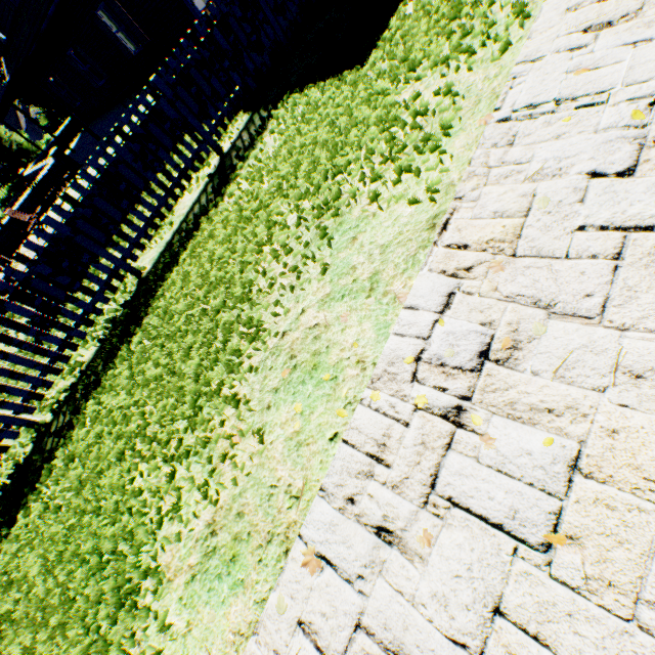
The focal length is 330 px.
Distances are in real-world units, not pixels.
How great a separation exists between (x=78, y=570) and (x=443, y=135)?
5.19 metres

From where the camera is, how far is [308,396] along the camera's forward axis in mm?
2562

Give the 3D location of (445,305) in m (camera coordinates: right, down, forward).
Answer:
(0.80, -0.15, 2.22)

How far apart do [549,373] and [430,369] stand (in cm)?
62

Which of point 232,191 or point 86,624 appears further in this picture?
point 232,191

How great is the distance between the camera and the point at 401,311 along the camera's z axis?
7.82 feet

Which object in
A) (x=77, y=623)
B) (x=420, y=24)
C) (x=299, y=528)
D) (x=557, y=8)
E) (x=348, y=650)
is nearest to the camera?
(x=348, y=650)

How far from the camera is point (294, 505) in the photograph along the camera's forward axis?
7.30 feet

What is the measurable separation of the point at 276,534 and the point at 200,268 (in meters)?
3.35

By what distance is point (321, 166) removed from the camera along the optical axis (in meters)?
3.84

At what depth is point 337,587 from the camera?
181 cm

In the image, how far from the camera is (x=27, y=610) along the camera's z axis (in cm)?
311

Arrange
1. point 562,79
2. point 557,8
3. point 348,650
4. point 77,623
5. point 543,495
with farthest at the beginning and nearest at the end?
1. point 557,8
2. point 77,623
3. point 562,79
4. point 348,650
5. point 543,495

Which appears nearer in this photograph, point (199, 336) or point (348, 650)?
point (348, 650)

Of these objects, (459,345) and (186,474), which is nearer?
(459,345)

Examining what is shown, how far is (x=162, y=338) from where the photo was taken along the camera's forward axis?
4.05m

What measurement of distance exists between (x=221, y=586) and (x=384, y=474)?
1.42 m

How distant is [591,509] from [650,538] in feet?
0.63

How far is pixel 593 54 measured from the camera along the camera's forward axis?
8.20ft

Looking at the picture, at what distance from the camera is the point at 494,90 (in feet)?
9.77

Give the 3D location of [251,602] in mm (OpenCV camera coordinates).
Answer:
(-486, 1752, 2088)

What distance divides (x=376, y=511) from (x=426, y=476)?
36 centimetres

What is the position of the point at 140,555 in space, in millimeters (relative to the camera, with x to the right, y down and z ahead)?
(-1546, 1885, 2711)
